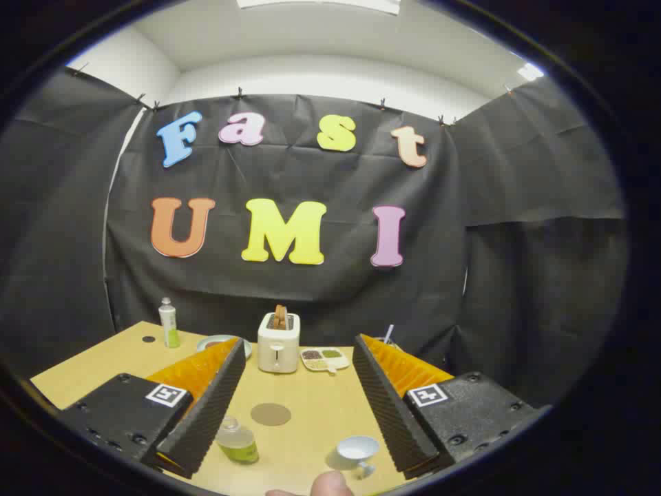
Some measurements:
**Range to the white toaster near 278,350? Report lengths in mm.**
about 530 mm

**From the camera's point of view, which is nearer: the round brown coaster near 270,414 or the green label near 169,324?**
the round brown coaster

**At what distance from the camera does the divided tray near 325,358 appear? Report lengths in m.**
about 0.655 m

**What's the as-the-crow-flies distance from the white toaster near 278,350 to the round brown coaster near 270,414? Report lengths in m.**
about 0.215 m

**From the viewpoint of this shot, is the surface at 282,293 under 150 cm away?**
yes

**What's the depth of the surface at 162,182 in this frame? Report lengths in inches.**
about 30.2 in

